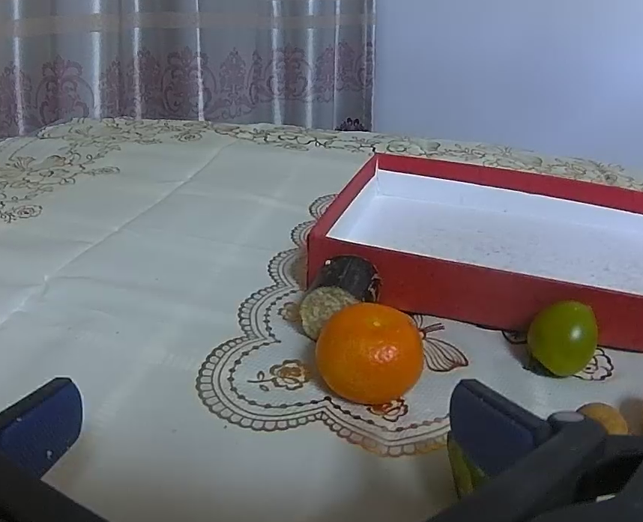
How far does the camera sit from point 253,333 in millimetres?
269

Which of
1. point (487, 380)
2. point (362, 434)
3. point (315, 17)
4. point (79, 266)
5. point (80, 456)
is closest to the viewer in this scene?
point (80, 456)

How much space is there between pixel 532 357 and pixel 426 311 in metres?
0.062

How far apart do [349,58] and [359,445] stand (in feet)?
4.074

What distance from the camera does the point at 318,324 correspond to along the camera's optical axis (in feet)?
0.861

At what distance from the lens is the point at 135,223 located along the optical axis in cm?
38.1

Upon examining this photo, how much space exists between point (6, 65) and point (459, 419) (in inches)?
33.27

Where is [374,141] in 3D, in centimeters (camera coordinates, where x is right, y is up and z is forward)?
(6.0, 13.2, 61.3)

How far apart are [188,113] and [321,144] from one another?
18.53 inches

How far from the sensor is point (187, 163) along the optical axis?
20.00 inches

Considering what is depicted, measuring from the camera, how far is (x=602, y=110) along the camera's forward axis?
103.9 cm

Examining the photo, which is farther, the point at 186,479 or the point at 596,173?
the point at 596,173

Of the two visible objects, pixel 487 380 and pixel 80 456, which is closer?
pixel 80 456

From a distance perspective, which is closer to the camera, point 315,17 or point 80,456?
point 80,456

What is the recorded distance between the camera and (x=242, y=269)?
1.083ft

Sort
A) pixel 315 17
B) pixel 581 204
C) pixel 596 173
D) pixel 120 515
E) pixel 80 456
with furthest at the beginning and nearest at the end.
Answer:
pixel 315 17, pixel 596 173, pixel 581 204, pixel 80 456, pixel 120 515

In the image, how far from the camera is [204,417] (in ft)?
0.699

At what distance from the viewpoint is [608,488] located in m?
0.087

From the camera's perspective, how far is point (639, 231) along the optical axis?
400mm

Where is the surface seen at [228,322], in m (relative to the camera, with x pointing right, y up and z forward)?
(-0.046, -0.031, 0.276)

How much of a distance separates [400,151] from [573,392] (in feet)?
1.268

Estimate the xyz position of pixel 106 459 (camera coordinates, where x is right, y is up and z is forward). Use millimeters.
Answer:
(-77, -74, 185)

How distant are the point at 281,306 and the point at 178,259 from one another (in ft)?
0.271
